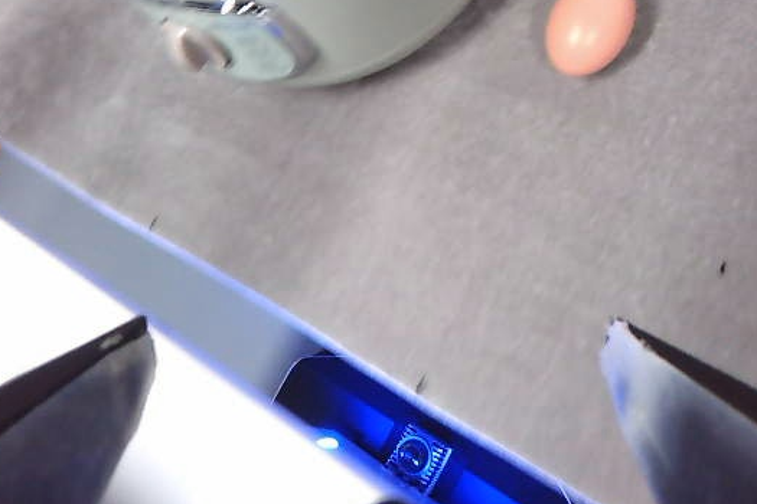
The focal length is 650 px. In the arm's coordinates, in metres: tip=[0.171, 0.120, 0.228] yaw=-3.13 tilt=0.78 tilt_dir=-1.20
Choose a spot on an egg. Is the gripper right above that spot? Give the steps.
Egg: pixel (593, 16)
Spot straight below the gripper: (518, 401)
Gap right in the picture ≈ 0.055 m
Gap up in the picture ≈ 0.189 m
Picture right, in the arm's axes = (cos(yaw), sin(yaw)) = (cos(-3.13), sin(-3.13)) = (-1.000, -0.012)
Picture up, in the arm's axes = (-sin(yaw), cos(yaw)) = (0.012, -1.000)
Move = gap right · picture right + gap up · picture up = 0.055 · (-1.000, -0.012) + 0.189 · (0.012, -1.000) = (-0.053, -0.190) m
Target = tip + move = (0.171, 0.120) + (-0.053, -0.190) = (0.118, -0.070) m
Distance to move = √((-0.053)² + (-0.190)²) = 0.197 m
Lined up (within 0.02 m)? 0.197 ≥ 0.02, so no
